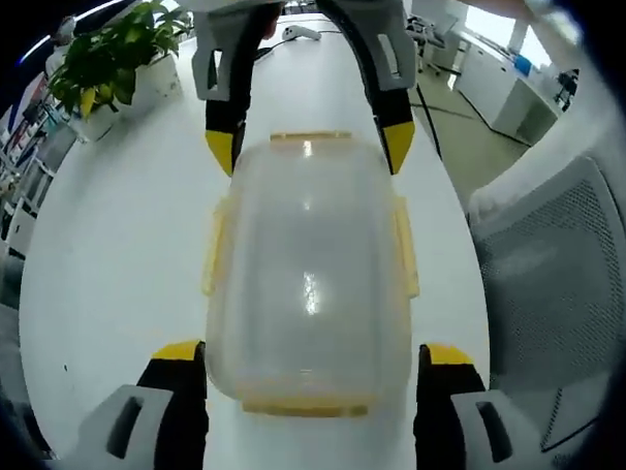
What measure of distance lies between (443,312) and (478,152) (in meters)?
1.894

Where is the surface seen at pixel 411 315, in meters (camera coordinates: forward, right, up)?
(0.167, 0.086, -0.069)

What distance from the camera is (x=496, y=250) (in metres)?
0.173

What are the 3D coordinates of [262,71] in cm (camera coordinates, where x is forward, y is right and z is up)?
(36.9, -10.9, 35.6)

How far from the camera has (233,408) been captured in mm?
137

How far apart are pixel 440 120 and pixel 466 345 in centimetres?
201.6

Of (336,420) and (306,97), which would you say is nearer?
(336,420)

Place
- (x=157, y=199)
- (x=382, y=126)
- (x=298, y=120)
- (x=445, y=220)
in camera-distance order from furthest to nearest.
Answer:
(x=298, y=120)
(x=157, y=199)
(x=445, y=220)
(x=382, y=126)

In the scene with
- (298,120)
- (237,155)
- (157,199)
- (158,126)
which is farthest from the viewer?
(158,126)

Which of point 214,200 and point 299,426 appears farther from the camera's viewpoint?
point 214,200

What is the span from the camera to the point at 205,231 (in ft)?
0.685

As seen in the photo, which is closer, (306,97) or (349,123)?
(349,123)

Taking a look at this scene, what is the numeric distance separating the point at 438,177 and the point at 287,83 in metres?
0.308

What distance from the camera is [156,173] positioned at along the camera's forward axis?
0.256 meters

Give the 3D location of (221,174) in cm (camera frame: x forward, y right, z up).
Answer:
(24.1, -11.0, 7.4)

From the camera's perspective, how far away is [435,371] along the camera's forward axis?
0.226 feet

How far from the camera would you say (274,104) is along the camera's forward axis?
11.76 inches

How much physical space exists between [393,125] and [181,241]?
0.223 metres

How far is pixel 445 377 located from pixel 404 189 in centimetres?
19.6

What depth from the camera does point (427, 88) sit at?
1.763 metres

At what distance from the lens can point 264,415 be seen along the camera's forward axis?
0.134 meters

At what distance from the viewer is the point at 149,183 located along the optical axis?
249 millimetres

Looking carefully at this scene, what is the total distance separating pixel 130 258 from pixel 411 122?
31.3 cm
